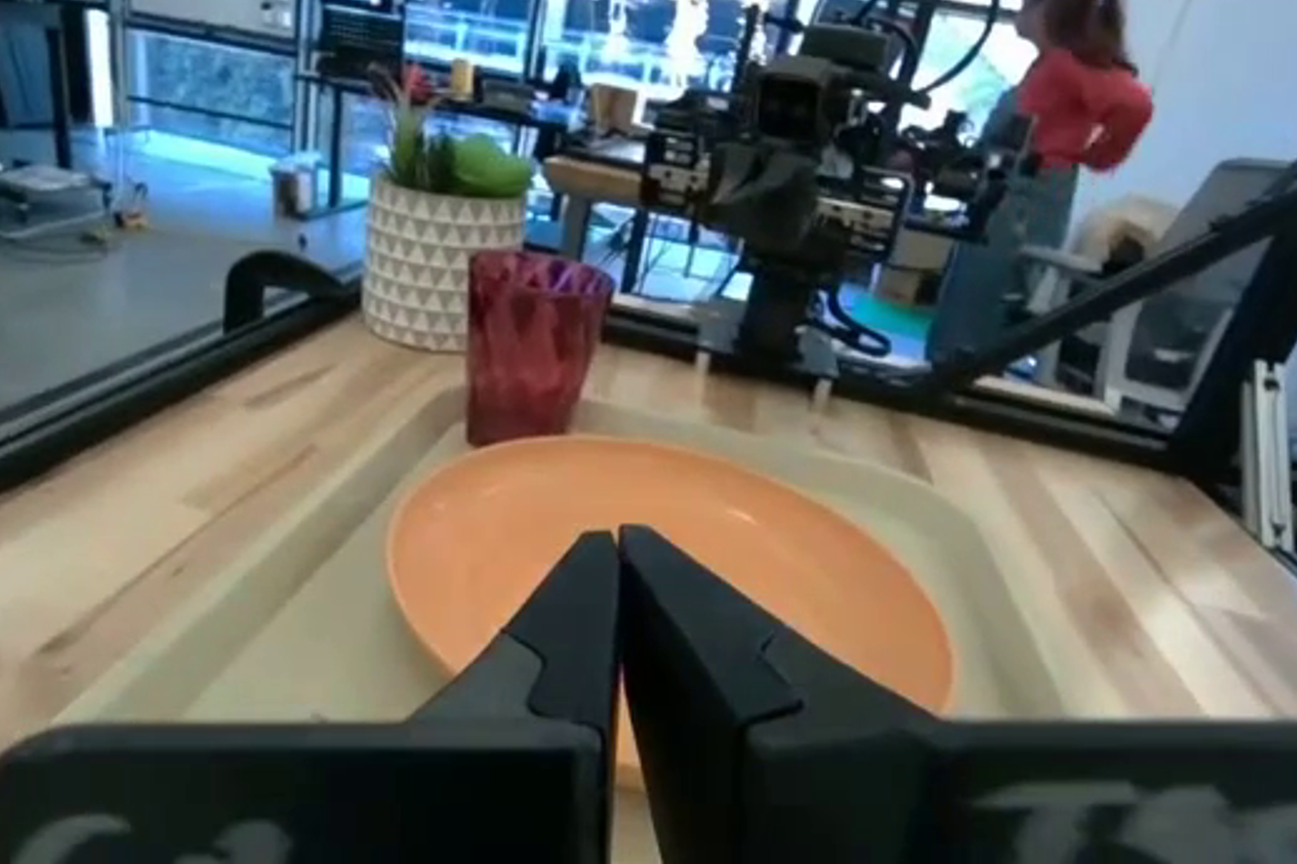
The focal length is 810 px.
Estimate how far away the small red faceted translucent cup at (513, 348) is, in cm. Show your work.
Real size ≈ 7.5 cm
Edges: (469, 347), (594, 351)
Size in the image = √((594 − 469)² + (351 − 347)²) = 125 px
Depth = focal length × real size / size in the image = 810 × 7.5 / 125 = 48.6 cm
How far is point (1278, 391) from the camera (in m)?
0.633
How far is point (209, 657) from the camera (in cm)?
29.2
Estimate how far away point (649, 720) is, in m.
0.086
